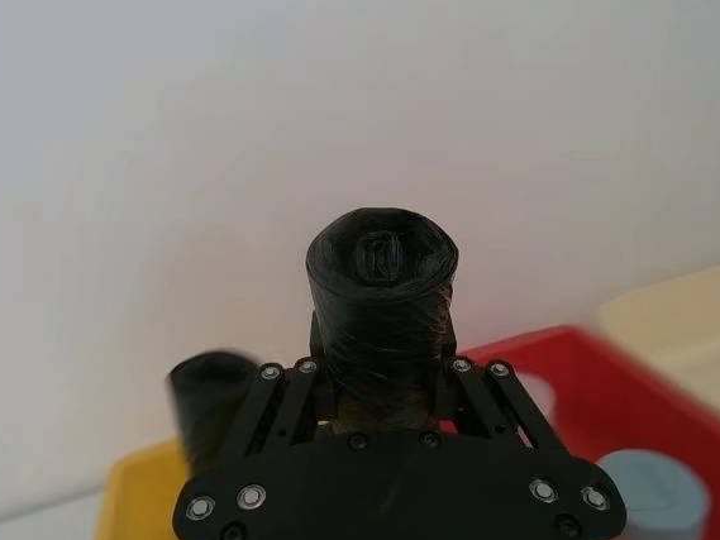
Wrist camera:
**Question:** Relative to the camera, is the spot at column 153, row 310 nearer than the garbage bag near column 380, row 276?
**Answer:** no

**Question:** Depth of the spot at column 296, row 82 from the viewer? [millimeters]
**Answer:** 352 mm

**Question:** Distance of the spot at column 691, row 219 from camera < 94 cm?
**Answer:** yes

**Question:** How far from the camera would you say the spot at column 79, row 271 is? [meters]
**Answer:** 0.364 m

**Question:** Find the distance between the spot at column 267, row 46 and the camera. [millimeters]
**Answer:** 341 mm

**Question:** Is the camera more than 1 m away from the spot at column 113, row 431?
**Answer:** no

